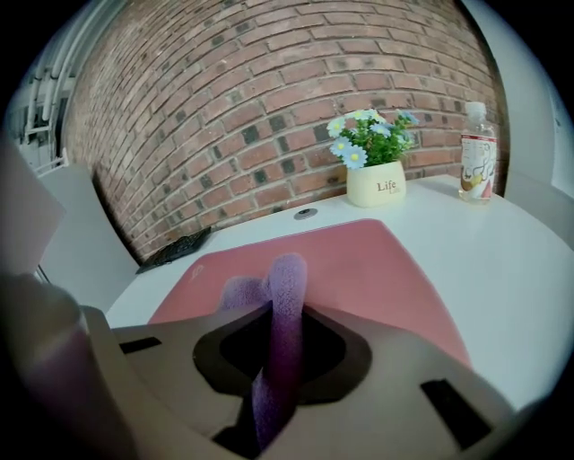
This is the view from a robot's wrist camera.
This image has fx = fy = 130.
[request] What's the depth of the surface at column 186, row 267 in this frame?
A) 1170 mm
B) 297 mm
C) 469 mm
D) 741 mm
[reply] B
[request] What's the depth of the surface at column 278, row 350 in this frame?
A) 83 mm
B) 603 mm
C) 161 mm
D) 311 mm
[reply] A
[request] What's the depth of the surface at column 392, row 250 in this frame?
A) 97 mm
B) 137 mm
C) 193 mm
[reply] B
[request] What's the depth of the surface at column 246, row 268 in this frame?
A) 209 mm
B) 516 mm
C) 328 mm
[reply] A
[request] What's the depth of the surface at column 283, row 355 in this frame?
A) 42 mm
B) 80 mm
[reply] B
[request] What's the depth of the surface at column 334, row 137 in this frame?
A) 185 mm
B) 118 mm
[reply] A
